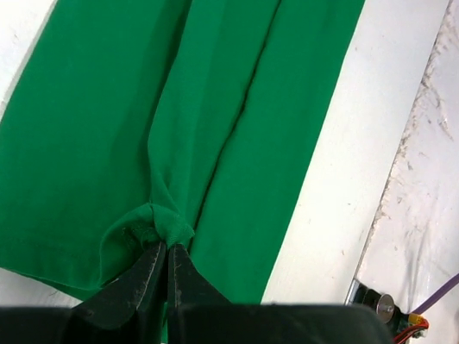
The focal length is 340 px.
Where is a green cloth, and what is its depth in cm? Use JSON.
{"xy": [162, 120], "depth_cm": 22.6}
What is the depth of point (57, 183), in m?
0.200
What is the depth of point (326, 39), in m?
0.299
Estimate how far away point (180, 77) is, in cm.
23.1
